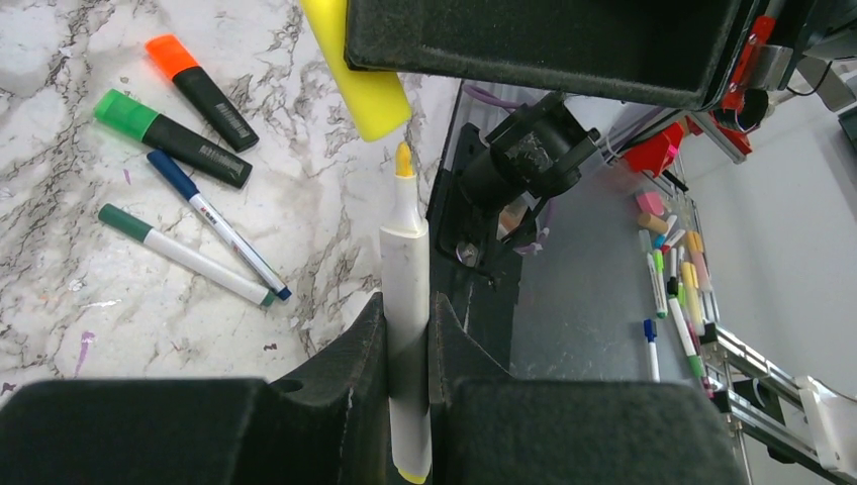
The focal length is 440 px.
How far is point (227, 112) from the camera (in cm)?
35.3
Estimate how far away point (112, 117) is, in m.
0.30
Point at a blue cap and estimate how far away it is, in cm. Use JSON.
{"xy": [177, 177], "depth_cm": 31.3}
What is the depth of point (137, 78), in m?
0.34
